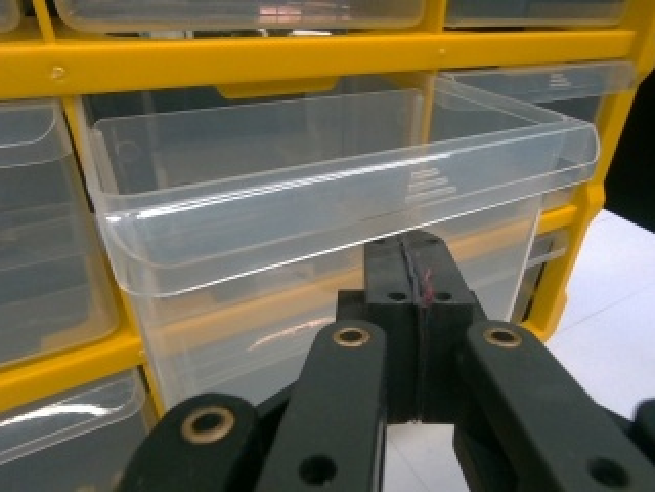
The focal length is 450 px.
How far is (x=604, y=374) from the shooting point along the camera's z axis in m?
0.30

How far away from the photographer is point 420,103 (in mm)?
176

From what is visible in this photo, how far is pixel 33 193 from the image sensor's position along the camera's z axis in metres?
0.13

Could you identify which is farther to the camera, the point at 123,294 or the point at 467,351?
the point at 123,294

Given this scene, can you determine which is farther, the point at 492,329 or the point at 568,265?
the point at 568,265

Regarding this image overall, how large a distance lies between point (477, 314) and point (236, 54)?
0.328 feet

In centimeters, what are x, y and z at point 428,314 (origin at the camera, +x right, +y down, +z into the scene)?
(1.9, 1.3, 8.3)

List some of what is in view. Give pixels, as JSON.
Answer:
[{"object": "pulled-out clear drawer", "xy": [332, 193]}]

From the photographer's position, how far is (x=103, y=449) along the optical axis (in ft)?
0.61

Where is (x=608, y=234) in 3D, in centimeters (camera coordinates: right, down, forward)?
(30.5, -1.2, 46.1)

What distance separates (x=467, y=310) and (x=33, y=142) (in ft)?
0.36

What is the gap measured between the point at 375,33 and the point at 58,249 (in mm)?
125

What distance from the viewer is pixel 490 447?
0.07m

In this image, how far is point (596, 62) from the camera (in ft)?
0.65

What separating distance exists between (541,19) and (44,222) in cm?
19.9

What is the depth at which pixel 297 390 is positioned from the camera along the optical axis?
0.06m

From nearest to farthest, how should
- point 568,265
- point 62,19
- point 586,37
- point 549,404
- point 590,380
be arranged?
point 549,404 < point 62,19 < point 586,37 < point 568,265 < point 590,380

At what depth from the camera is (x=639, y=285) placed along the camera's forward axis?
38.6cm
